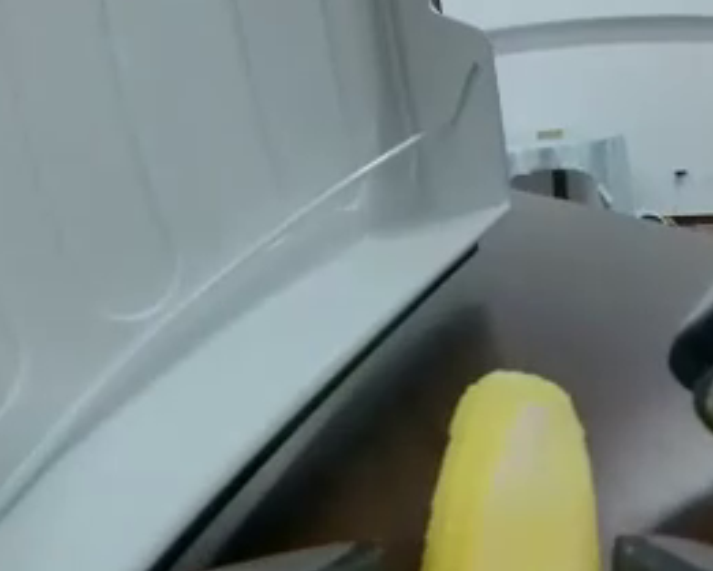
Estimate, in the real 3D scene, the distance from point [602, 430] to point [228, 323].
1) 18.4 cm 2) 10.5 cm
1
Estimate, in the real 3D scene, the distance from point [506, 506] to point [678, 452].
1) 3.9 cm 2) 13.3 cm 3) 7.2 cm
2
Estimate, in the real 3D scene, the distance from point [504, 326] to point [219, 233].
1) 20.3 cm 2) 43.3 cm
1
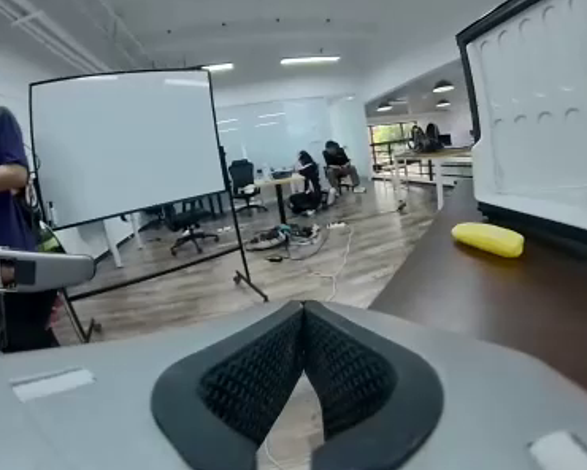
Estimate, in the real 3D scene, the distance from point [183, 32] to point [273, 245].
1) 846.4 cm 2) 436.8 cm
2
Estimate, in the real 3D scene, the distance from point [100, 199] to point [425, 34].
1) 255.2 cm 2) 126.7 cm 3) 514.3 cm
3
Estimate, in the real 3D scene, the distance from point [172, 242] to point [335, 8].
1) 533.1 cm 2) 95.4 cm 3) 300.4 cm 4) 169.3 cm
1
